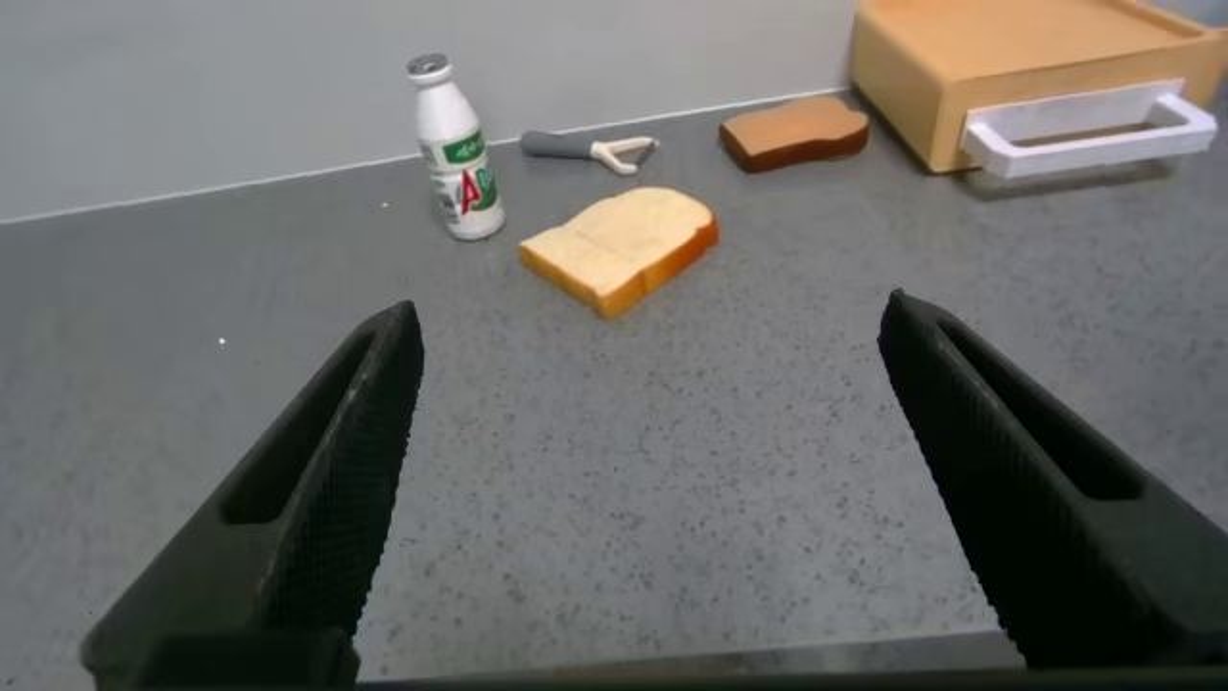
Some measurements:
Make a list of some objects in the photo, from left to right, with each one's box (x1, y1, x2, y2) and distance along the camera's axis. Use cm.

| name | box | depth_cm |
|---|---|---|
| white plastic bottle | [407, 54, 505, 240] | 47.8 |
| white bread slice | [520, 188, 718, 319] | 45.4 |
| gray handled peeler | [520, 131, 658, 175] | 64.0 |
| brown bread slice | [720, 96, 869, 173] | 55.1 |
| wooden box | [852, 0, 1228, 177] | 45.0 |

